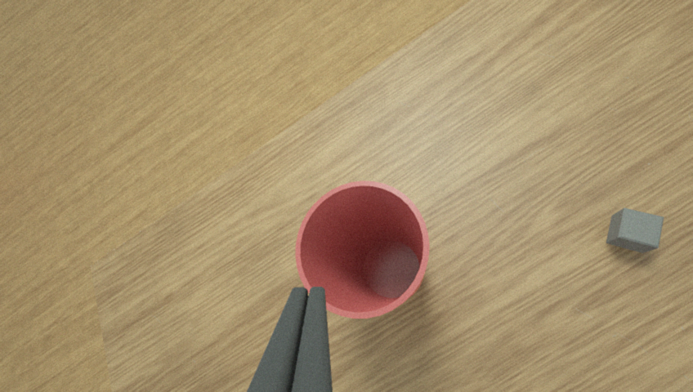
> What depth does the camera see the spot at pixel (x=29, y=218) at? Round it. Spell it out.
seventy-four inches
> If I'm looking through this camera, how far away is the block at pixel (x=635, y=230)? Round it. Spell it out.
nine inches
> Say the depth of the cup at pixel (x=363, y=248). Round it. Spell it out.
eleven inches
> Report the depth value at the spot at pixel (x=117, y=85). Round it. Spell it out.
eighty-one inches
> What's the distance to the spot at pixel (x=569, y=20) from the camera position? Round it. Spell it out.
twelve inches
